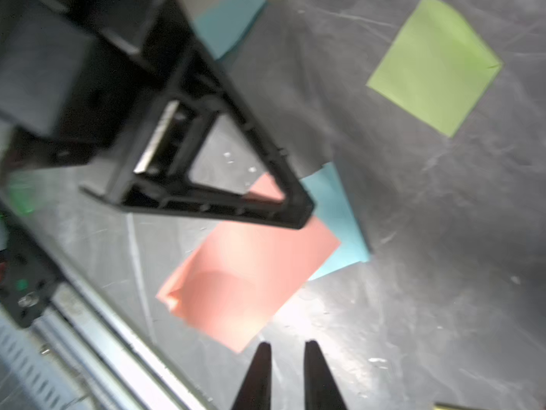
How far away does point (297, 327) sit from the point where this was shot? A rough figure will do. 214 millimetres
how far away is point (38, 332) from the camera in this shot
A rough figure will do. 276 millimetres
If I'm looking through this camera, how far away is point (298, 121)? A rough figure will do. 219 millimetres
camera to point (273, 180) distance pls
A rough figure will do. 115 millimetres
